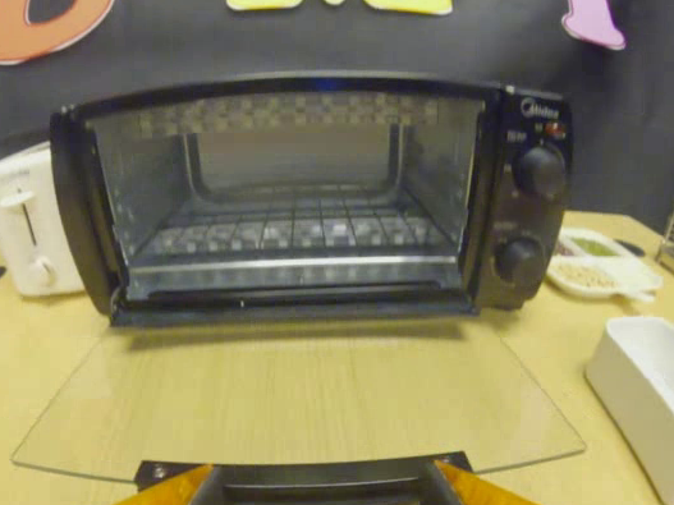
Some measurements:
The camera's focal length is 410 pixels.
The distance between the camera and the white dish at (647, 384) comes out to 17 cm.
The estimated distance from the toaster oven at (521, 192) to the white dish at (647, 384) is 16 cm.
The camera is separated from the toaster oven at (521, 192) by 25 cm.
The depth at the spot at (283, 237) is 34 cm.
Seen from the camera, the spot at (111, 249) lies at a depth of 26 cm.
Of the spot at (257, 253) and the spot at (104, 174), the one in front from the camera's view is the spot at (104, 174).
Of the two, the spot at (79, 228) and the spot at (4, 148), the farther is the spot at (4, 148).
